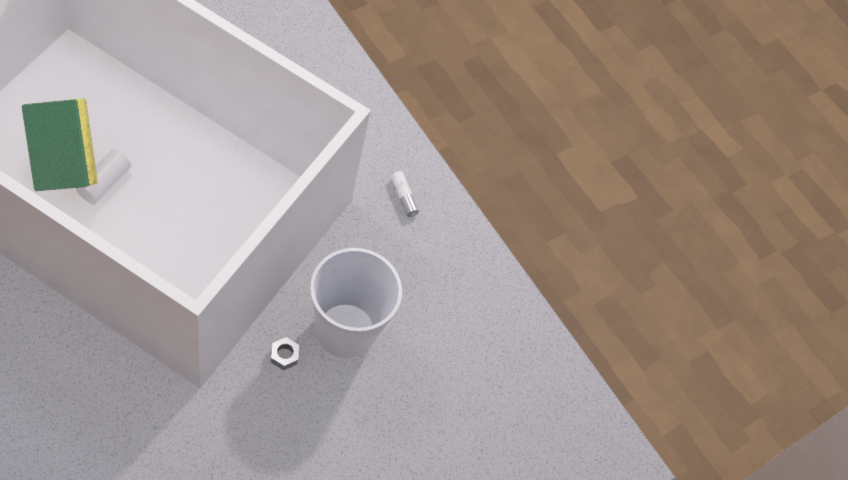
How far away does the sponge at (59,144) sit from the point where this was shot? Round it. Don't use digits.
one hundred nine centimetres
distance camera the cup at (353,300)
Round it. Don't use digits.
one hundred thirteen centimetres
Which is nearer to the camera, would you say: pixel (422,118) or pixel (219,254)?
pixel (219,254)
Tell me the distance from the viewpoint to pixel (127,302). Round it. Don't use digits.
one hundred centimetres
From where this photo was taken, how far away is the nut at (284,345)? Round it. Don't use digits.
one hundred ten centimetres
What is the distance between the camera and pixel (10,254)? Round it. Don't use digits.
one hundred nine centimetres
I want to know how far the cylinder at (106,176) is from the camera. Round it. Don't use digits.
one hundred thirteen centimetres
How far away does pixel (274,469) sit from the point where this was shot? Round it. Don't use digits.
one hundred five centimetres
